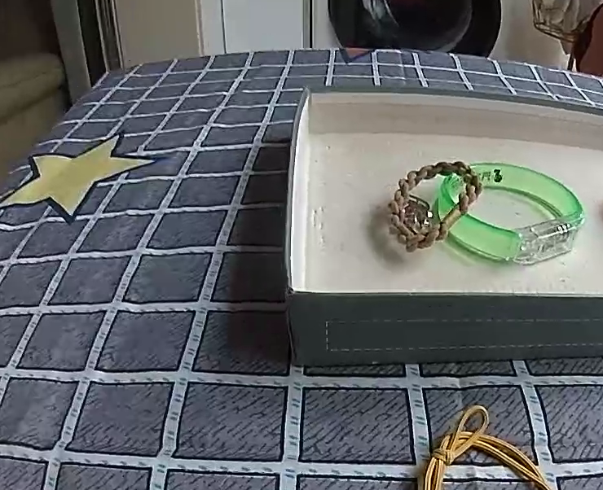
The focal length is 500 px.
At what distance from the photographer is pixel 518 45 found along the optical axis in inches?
53.41

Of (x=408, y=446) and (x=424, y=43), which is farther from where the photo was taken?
(x=424, y=43)

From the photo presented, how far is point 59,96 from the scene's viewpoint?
1.24 metres

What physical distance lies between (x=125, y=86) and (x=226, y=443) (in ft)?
1.42

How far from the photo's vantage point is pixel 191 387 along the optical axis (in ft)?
0.58

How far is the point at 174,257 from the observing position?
0.796 ft

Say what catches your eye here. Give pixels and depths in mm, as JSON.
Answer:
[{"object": "tray", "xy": [561, 322], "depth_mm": 163}]

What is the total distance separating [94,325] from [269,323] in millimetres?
79

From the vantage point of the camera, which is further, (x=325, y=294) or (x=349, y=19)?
(x=349, y=19)

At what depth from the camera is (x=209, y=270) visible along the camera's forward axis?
233 millimetres

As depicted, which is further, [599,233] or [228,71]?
[228,71]

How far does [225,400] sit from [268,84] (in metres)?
0.34

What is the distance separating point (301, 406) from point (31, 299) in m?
0.15

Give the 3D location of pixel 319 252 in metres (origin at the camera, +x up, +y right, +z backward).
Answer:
(-0.004, 0.009, -0.235)

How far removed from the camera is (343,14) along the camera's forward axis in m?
1.35

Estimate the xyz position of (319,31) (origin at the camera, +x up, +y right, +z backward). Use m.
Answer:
(0.652, 0.034, -1.428)

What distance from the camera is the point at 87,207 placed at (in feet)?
0.97

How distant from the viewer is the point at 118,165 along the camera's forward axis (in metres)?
0.34
